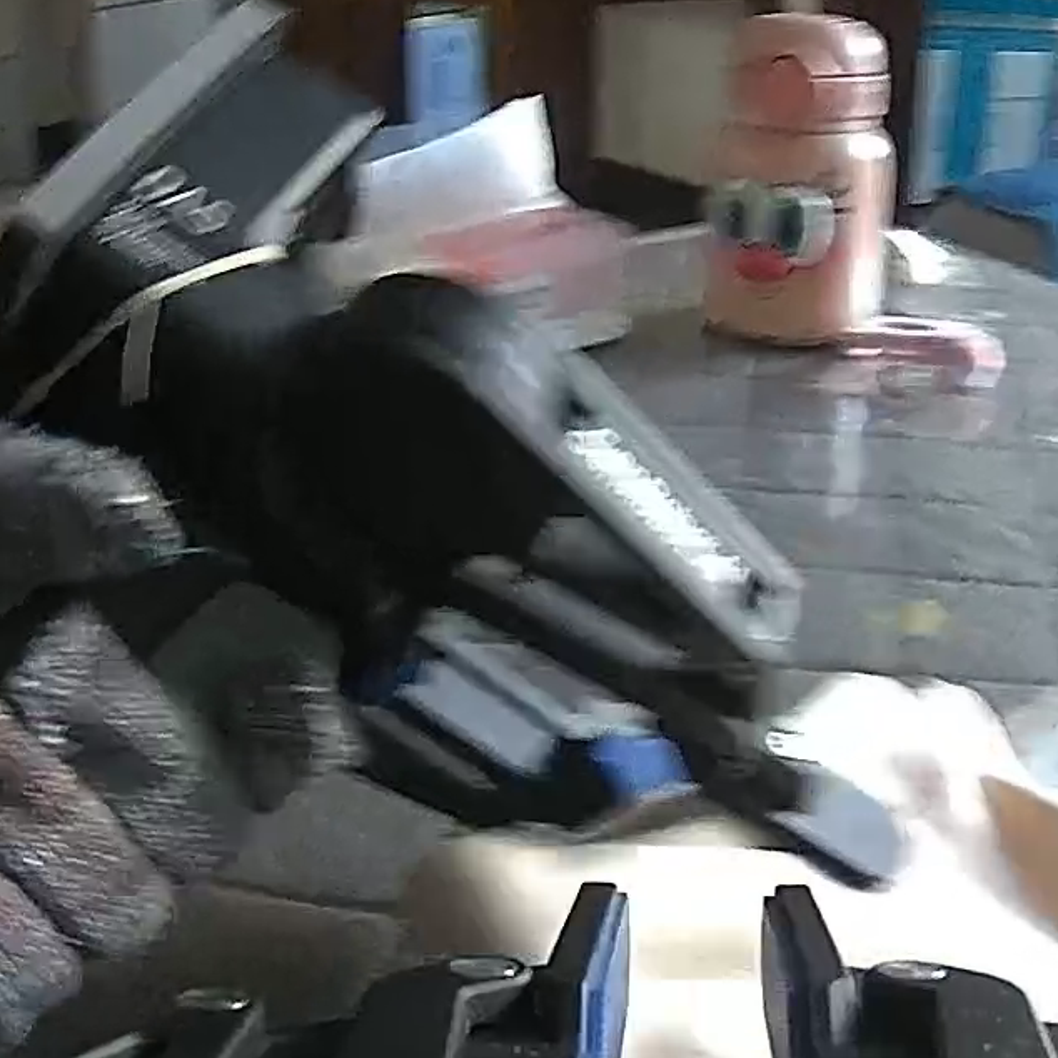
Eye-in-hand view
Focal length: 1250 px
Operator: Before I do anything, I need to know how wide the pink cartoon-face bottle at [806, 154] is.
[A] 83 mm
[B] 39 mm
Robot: [A] 83 mm
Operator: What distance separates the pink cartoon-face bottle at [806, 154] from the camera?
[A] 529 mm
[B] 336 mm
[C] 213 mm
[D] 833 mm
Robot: [A] 529 mm
